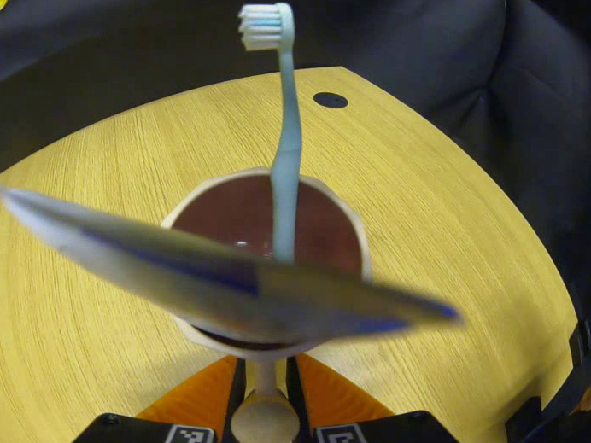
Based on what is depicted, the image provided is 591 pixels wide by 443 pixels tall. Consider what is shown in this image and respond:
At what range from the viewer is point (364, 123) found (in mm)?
380

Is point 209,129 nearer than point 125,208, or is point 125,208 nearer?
point 125,208

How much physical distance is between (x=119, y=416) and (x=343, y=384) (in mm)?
90

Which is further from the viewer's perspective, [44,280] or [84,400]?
[44,280]

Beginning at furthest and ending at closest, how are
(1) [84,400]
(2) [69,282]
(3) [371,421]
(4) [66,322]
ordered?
(2) [69,282]
(4) [66,322]
(1) [84,400]
(3) [371,421]

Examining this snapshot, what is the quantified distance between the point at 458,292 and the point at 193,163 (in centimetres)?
33.5

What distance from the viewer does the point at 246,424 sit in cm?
6.5

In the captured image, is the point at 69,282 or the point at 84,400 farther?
the point at 69,282

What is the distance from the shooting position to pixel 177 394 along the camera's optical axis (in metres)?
0.08

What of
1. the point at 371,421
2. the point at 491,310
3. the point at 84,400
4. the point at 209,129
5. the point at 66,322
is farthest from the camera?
the point at 209,129

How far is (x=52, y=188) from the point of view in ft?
0.83

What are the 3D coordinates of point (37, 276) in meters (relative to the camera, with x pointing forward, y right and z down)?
(0.192, -0.282, 0.061)

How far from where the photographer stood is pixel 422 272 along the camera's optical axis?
10.16 inches

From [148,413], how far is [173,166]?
28.5 centimetres

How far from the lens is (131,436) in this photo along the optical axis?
0.04m

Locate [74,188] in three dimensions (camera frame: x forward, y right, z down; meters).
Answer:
(0.258, -0.272, -0.056)

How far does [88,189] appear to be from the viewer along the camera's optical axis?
260 mm

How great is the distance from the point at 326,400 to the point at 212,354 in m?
0.13

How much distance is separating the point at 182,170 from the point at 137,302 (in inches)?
6.76

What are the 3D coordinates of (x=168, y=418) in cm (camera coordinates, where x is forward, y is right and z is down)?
(6.2, -4.2, 7.6)

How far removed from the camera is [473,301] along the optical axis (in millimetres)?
238

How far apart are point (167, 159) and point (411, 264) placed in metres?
0.30

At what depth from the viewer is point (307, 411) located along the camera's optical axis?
0.07 m
